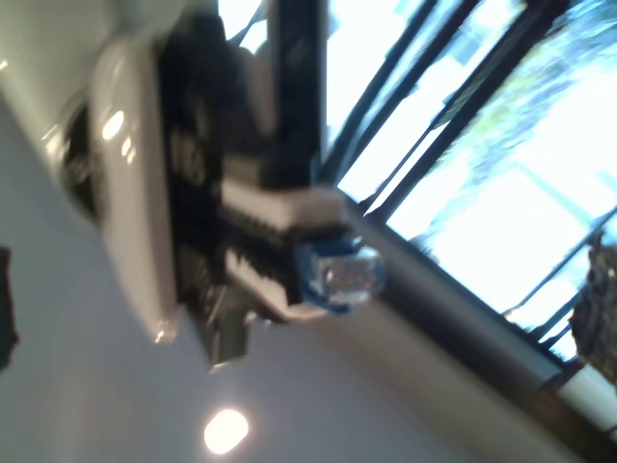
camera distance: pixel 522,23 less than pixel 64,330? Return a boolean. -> false
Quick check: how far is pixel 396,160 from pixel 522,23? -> 62 cm
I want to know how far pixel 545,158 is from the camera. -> 229 cm
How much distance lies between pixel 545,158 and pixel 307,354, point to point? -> 134 cm
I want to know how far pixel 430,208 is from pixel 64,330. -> 145 cm
